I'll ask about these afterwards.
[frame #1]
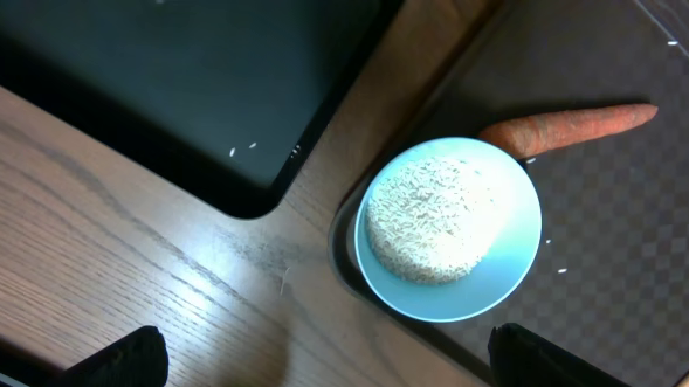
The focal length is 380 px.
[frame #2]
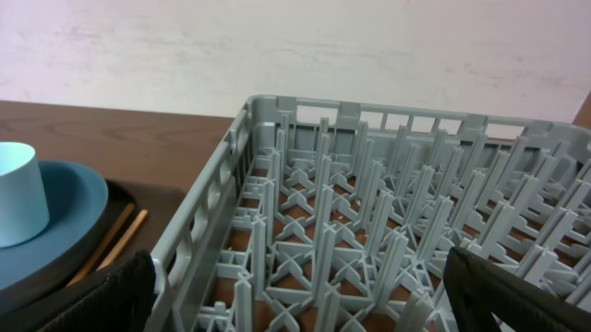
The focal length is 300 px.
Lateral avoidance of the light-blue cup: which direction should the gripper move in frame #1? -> left
